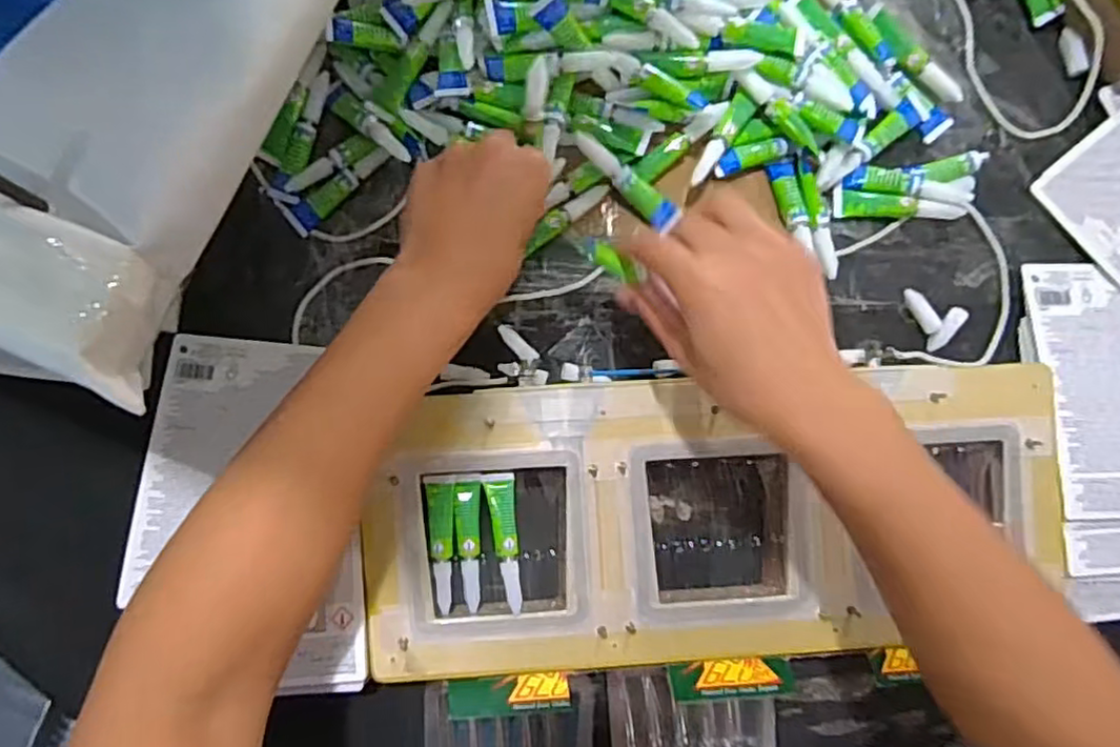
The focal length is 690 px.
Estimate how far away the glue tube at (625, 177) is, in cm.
43.0
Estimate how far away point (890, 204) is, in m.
0.447
